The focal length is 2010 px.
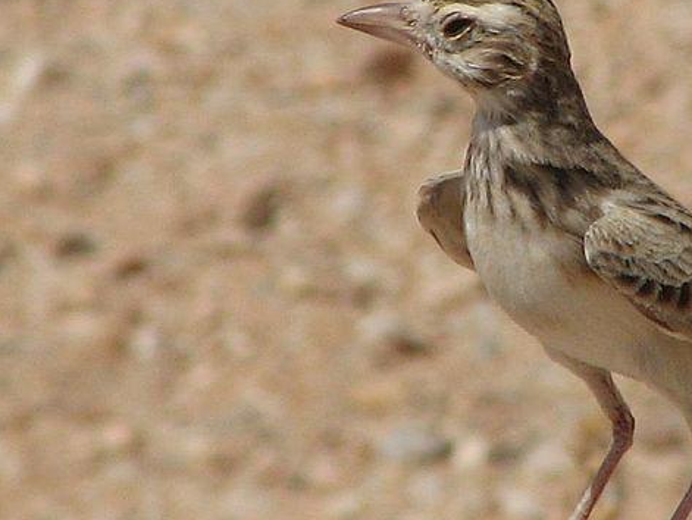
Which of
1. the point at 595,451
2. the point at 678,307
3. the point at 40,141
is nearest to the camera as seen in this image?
the point at 678,307

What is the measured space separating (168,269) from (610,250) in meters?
5.60

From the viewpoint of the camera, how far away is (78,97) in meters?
12.1

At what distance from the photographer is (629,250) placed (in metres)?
5.60

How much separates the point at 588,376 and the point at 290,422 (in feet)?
13.1

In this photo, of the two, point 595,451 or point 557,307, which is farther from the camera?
point 595,451

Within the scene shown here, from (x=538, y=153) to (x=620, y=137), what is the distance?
20.2 feet

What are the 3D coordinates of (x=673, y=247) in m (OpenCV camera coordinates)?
(0.93, -0.04, 5.66)

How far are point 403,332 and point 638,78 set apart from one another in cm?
270

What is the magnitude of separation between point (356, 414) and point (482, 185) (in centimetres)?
445

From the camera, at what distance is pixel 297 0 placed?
12.9m

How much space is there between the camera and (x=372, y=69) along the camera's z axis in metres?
12.3

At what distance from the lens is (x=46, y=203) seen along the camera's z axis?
37.1 feet

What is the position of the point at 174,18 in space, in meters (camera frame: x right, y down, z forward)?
(-1.08, -1.52, 12.73)

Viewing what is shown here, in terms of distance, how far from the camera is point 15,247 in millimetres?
11036

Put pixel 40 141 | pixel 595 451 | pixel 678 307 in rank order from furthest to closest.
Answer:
pixel 40 141, pixel 595 451, pixel 678 307

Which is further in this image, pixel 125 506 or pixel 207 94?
pixel 207 94

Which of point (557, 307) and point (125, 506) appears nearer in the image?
point (557, 307)

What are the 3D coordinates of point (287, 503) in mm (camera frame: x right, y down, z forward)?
(-281, 1166, 9670)

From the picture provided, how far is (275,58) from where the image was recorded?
490 inches

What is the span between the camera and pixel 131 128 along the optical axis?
11.8 m

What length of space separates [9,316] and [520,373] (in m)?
2.69

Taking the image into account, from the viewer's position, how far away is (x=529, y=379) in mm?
10394
